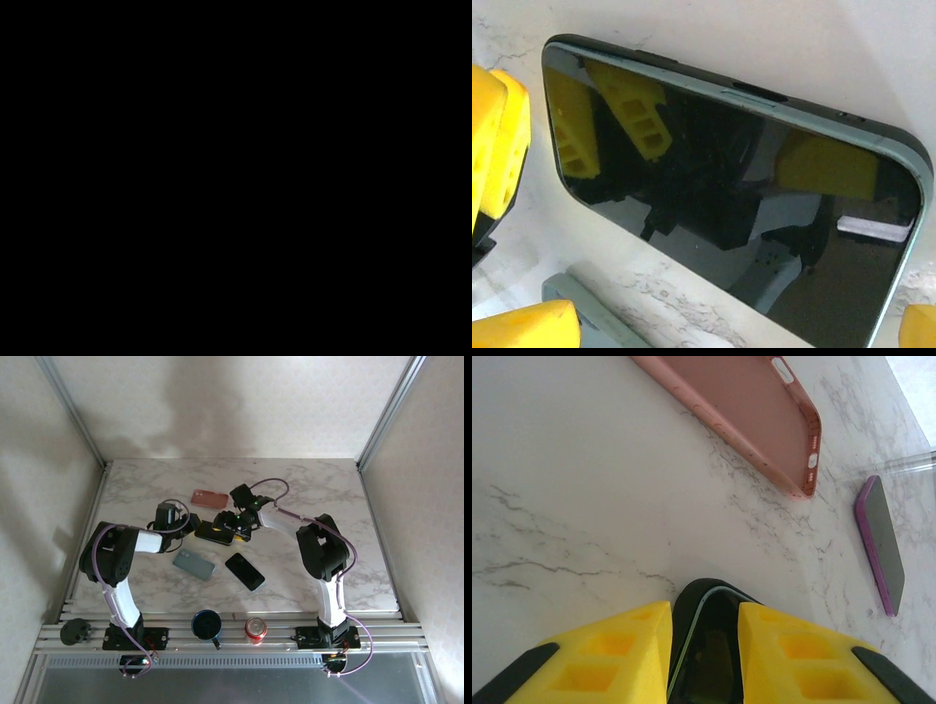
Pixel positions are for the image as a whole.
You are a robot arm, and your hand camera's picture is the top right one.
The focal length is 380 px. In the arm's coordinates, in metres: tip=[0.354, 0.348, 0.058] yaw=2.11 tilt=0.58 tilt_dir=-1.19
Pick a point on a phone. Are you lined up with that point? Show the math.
Phone: at (737, 221)
Going straight down, the gripper lands at: (793, 265)
Error right in the picture ≈ -0.019 m
Error up in the picture ≈ 0.010 m
Picture right, in the arm's axes = (cos(yaw), sin(yaw)) = (cos(2.11), sin(2.11)) = (-0.513, 0.858)
Picture up, in the arm's axes = (-sin(yaw), cos(yaw)) = (-0.858, -0.513)
Move = error right × picture right + error up × picture up = -0.019 × (-0.513, 0.858) + 0.010 × (-0.858, -0.513) = (0.001, -0.021) m
Goal = tip + move = (0.354, 0.348) + (0.001, -0.021) = (0.355, 0.327) m
Distance to move = √(0.001² + (-0.021)²) = 0.021 m
Lined up (within 0.02 m)? 0.021 ≥ 0.02, so no
